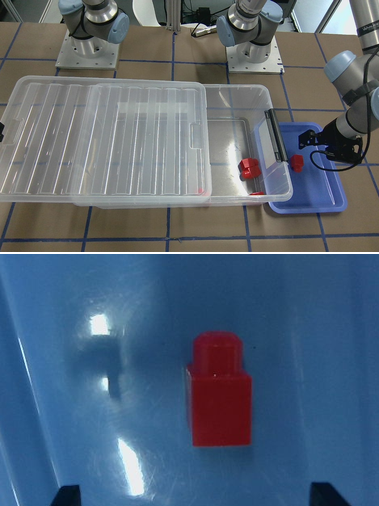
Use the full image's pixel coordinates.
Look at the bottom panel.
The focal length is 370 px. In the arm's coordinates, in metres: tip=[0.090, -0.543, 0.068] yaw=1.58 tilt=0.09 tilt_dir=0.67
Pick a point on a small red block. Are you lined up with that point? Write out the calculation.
Small red block: pixel (220, 393)
Spot straight below the gripper: (178, 430)
Offset right in the image: about 0.019 m
Offset up in the image: about 0.033 m
Image right, in the arm's axes = (cos(yaw), sin(yaw)) = (cos(1.58), sin(1.58)) = (-0.009, 1.000)
Image up, in the arm's axes = (-sin(yaw), cos(yaw)) = (-1.000, -0.009)
Move = offset right * image right + offset up * image up = 0.019 * (-0.009, 1.000) + 0.033 * (-1.000, -0.009) = (-0.033, 0.019) m
Target = tip + move = (0.090, -0.543) + (-0.033, 0.019) = (0.057, -0.524) m
Distance to move = sqrt((-0.033)^2 + 0.019^2) = 0.038 m
Lined up (within 0.02 m)? 0.038 >= 0.02, so no
